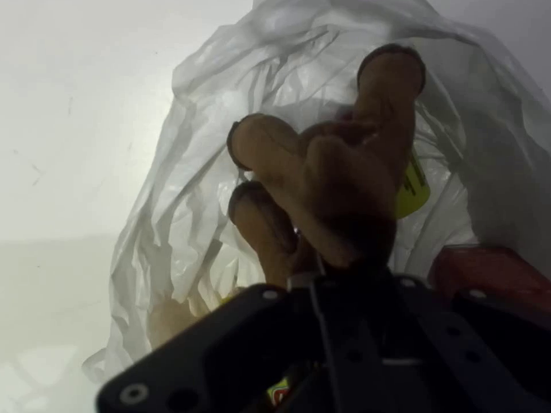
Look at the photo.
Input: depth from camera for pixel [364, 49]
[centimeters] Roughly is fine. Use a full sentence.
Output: In camera coordinates, pixel [364, 49] has a depth of 23 centimeters.
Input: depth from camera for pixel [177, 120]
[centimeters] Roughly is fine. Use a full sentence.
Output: The camera sees pixel [177, 120] at a depth of 26 centimeters.
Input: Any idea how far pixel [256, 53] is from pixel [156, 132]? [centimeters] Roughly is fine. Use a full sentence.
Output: The vector from pixel [256, 53] to pixel [156, 132] has a length of 8 centimeters.
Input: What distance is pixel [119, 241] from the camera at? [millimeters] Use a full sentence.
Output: From the lens, pixel [119, 241] is about 287 millimeters away.
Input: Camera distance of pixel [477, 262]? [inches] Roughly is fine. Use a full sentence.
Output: Pixel [477, 262] has a depth from the camera of 9 inches.
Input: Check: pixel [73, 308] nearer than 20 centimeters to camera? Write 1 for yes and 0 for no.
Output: 0
